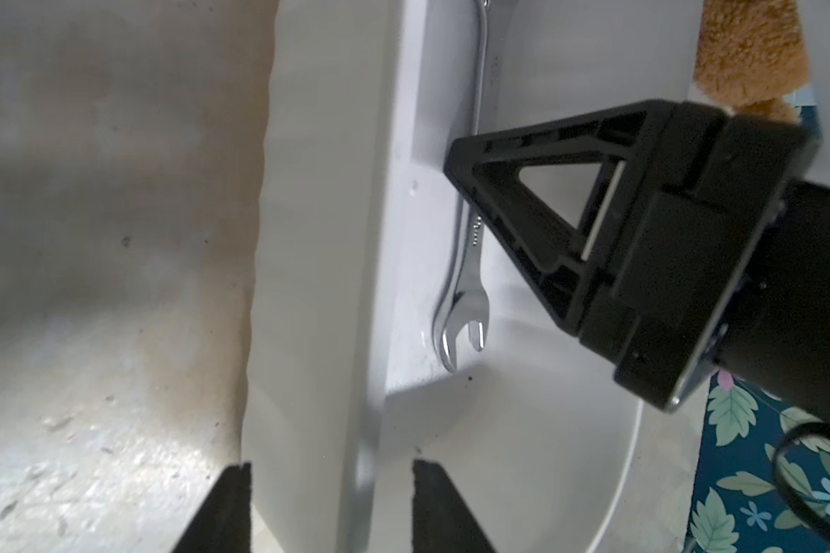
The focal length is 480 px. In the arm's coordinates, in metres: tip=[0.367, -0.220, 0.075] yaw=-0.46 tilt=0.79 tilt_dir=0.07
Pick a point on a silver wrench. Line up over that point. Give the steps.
Silver wrench: at (489, 62)
Going straight down, the gripper lands at: (333, 473)
Offset right in the image ≈ 0.114 m
Offset up in the image ≈ 0.098 m
Image right, in the arm's axes = (cos(yaw), sin(yaw)) = (cos(-0.46), sin(-0.46)) = (0.896, -0.444)
Image up, in the arm's axes = (-sin(yaw), cos(yaw)) = (0.444, 0.896)
Move = offset right × image right + offset up × image up = 0.114 × (0.896, -0.444) + 0.098 × (0.444, 0.896) = (0.146, 0.037) m
Target = tip + move = (0.367, -0.220) + (0.146, 0.037) = (0.513, -0.183) m
Length of the move = √(0.146² + 0.037²) = 0.151 m
Lined up already (within 0.02 m)? 0.151 ≥ 0.02, so no
